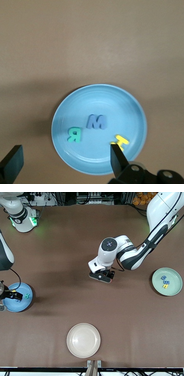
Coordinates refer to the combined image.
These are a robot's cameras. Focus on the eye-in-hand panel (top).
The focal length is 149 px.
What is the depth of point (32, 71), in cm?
31.5
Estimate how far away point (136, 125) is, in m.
0.320
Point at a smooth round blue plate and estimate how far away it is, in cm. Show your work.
Pixel: (133, 115)
Opposite edges: (57, 152), (139, 105)
Size in the image = sqrt((139 - 57)^2 + (152 - 105)^2) = 95 px
Real size ≈ 19.8 cm
Depth = focal length * real size / size in the image = 149 * 19.8 / 95 = 31.1 cm
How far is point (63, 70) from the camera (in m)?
0.316
